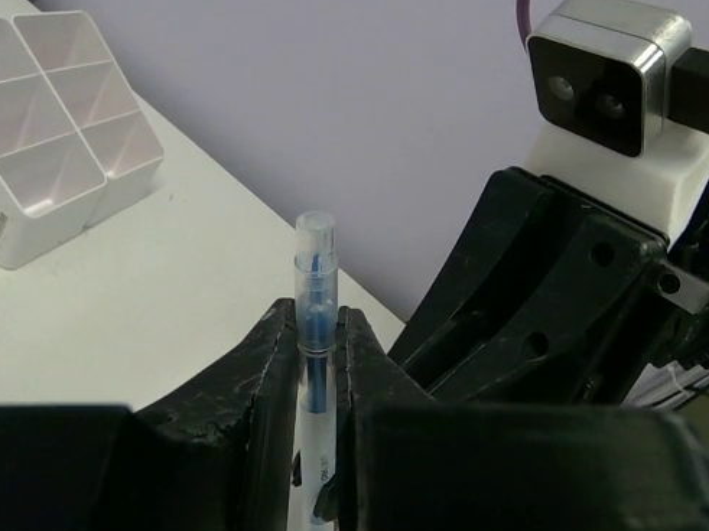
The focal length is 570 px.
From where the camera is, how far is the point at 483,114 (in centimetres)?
67.5

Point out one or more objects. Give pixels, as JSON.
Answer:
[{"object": "clear blue pen", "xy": [315, 266]}]

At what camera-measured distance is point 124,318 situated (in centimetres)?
50.8

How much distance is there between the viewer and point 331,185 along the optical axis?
772mm

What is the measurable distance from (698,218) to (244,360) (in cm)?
20.1

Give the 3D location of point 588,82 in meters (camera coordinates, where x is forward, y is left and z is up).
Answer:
(0.174, -0.072, 0.056)

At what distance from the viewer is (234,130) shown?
77.7cm

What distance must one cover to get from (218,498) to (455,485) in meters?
0.036

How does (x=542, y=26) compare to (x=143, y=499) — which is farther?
(x=542, y=26)

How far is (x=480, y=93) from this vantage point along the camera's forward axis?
66.5 centimetres

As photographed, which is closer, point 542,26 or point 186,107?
point 542,26

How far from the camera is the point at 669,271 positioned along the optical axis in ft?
0.568

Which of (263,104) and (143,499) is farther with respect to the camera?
(263,104)

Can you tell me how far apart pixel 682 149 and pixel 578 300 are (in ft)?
0.194

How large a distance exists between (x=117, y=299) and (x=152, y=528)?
510mm

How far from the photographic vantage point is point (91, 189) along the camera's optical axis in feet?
1.597

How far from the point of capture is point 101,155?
0.565m

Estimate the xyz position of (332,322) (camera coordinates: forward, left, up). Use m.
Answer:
(0.130, 0.005, -0.013)
